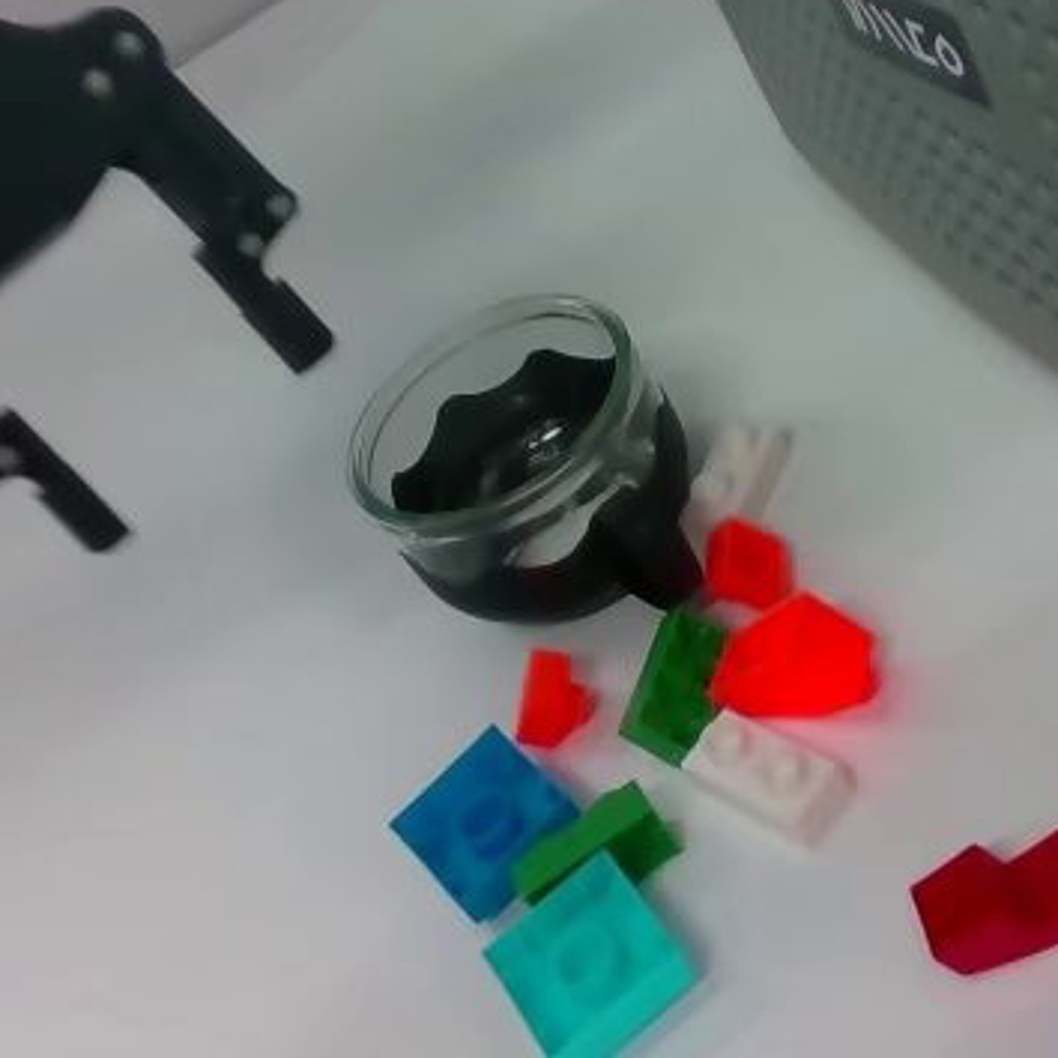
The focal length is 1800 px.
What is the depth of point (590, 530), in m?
0.407
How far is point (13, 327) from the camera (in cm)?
68.0
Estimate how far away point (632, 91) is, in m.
0.598
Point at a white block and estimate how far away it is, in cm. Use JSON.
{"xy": [766, 775], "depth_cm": 36.6}
